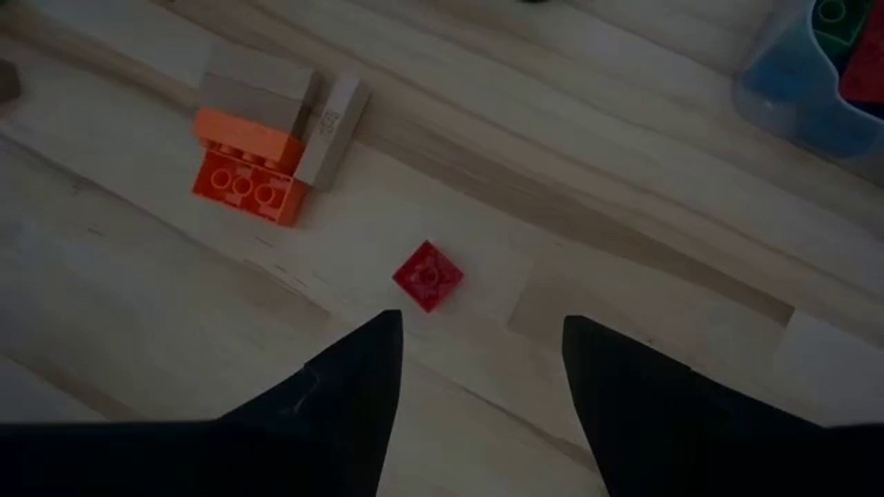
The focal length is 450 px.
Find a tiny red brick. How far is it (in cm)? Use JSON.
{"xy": [427, 276], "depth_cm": 27.3}
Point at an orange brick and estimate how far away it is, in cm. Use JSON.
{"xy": [249, 164], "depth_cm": 28.5}
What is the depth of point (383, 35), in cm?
30.8
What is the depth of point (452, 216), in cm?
29.5
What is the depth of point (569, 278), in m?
0.28
